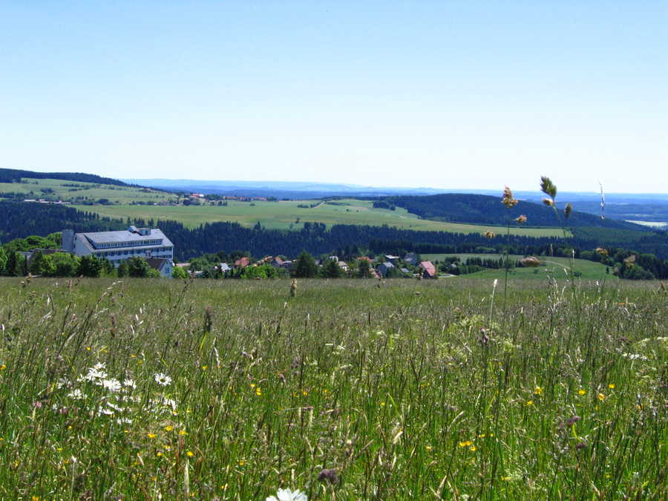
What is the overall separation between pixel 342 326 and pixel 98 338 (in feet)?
9.00

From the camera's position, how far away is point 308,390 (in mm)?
3779

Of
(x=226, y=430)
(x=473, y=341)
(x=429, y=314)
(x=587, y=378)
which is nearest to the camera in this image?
(x=226, y=430)

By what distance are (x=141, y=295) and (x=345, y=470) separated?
13.5 metres

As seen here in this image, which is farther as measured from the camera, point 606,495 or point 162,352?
point 162,352

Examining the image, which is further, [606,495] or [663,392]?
[663,392]

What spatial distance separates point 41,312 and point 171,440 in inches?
279

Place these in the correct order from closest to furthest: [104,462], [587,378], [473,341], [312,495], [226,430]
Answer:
[312,495] → [104,462] → [226,430] → [587,378] → [473,341]

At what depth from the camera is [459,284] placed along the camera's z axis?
63.7ft

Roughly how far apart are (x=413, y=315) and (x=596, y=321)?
300cm

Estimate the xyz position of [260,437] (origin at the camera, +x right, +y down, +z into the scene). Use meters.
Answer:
(-0.29, 0.74, 1.92)

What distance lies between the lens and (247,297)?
15.2 metres

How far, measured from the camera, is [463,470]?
2.41 metres

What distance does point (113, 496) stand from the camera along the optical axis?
182 cm

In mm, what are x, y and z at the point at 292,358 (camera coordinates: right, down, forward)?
(-376, 988, 4426)

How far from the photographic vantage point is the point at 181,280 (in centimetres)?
2062

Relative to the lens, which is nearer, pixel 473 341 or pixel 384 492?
pixel 384 492

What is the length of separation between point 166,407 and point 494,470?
188cm

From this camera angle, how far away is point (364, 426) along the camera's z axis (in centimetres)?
291

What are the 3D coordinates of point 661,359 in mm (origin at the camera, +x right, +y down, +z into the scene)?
(3012, 1003, 4461)

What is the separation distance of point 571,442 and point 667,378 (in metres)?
0.62

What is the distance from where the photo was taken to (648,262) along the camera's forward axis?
38.7 m

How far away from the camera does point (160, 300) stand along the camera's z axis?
12.7 meters
